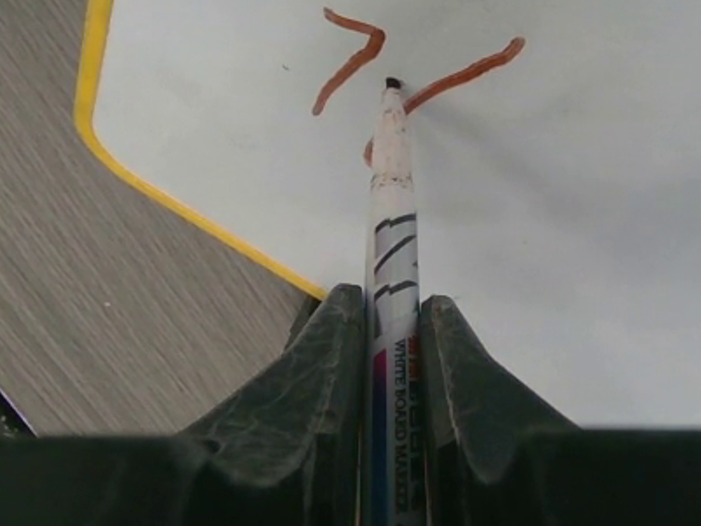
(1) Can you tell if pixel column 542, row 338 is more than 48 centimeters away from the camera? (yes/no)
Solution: No
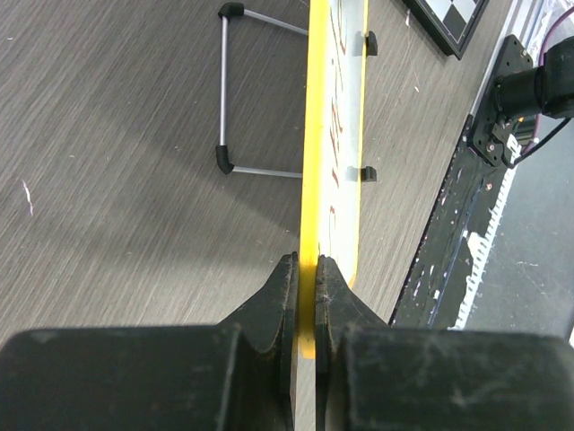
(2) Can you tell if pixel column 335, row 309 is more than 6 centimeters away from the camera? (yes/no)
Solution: Yes
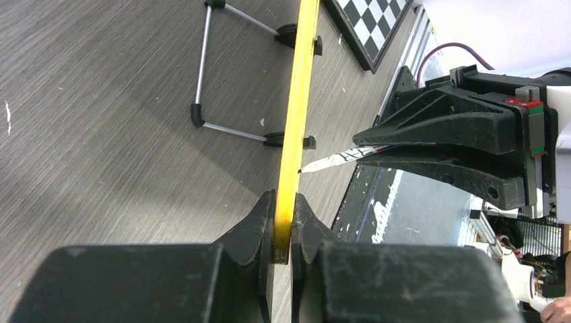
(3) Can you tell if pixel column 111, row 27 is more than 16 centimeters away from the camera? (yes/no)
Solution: Yes
